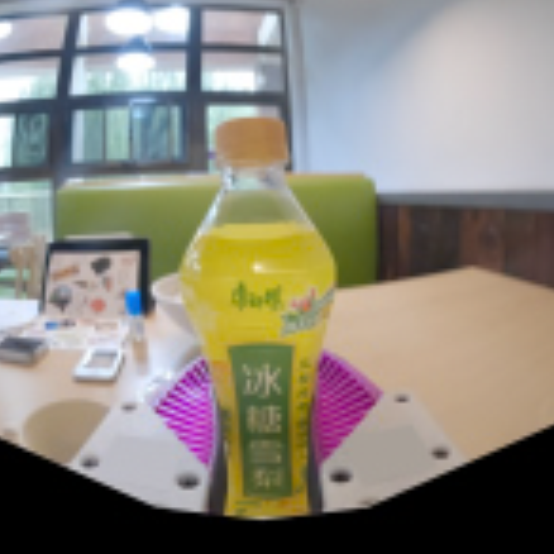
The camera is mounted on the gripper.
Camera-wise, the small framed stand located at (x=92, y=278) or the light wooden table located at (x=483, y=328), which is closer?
the light wooden table
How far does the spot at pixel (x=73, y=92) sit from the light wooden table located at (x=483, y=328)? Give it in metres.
3.45 metres
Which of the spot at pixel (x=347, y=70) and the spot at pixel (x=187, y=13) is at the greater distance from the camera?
the spot at pixel (x=187, y=13)
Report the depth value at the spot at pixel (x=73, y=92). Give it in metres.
2.35 metres
